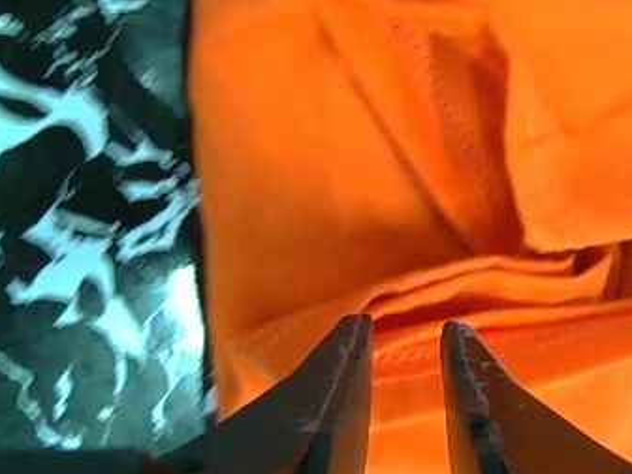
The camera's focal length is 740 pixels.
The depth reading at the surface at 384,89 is 16.6 cm.
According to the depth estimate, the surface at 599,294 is 18.9 cm from the camera.
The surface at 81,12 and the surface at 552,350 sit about 13.3 cm from each other.
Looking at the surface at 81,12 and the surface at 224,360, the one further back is the surface at 224,360.
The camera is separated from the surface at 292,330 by 16.7 cm.
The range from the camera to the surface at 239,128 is 15.9 cm.
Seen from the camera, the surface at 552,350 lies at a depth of 18.3 cm.
